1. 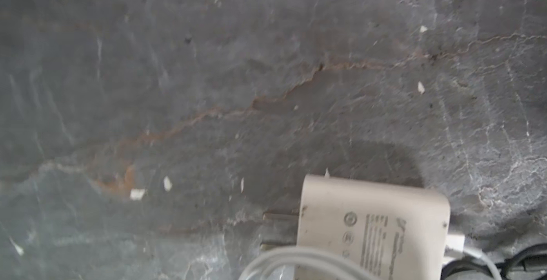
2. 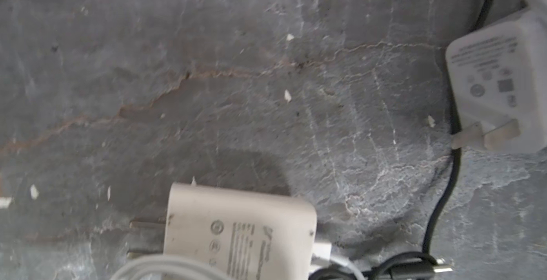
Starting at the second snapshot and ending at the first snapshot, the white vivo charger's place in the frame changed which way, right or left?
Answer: Right.
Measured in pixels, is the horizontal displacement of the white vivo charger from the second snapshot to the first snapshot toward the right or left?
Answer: Right.
